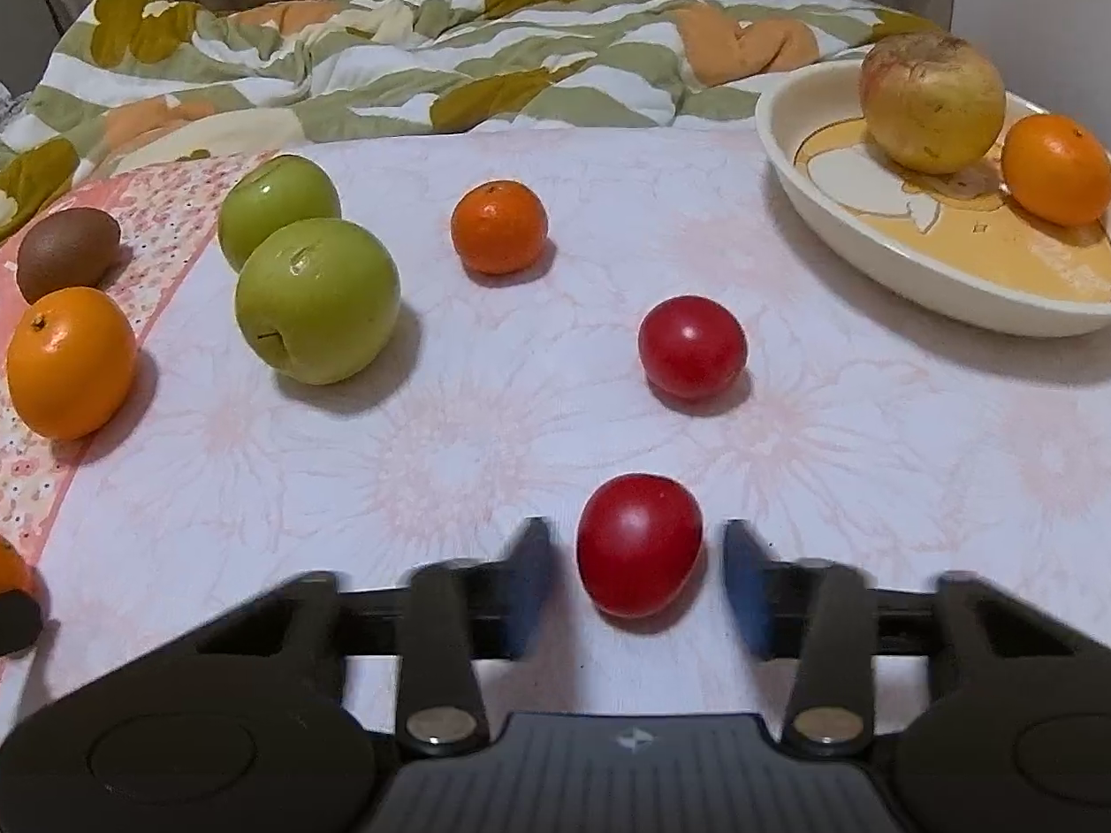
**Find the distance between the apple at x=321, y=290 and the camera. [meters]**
0.177 m

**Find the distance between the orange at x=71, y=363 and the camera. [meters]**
0.165 m

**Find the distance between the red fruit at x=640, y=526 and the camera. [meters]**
0.131 m

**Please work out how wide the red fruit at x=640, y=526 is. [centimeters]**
2.6 cm

